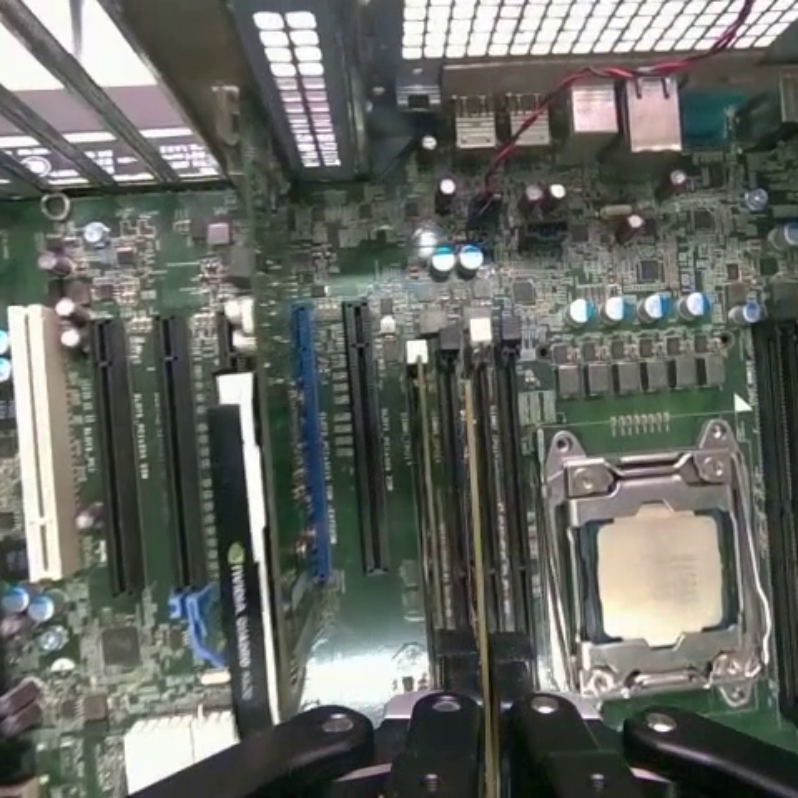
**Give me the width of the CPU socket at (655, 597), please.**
To fit around the CPU socket at (655, 597), the fingers should spread 7.6 cm.

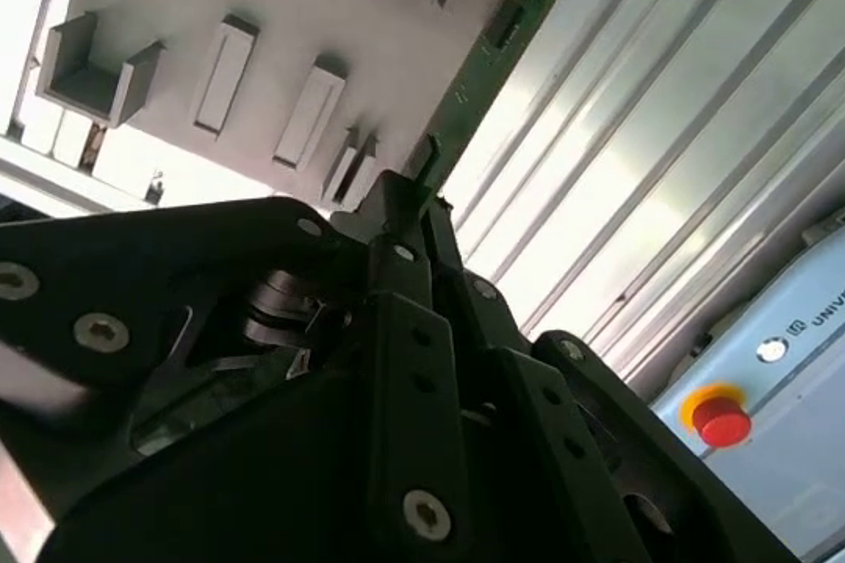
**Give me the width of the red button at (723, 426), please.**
To fit around the red button at (723, 426), the fingers should spread 2.7 cm.

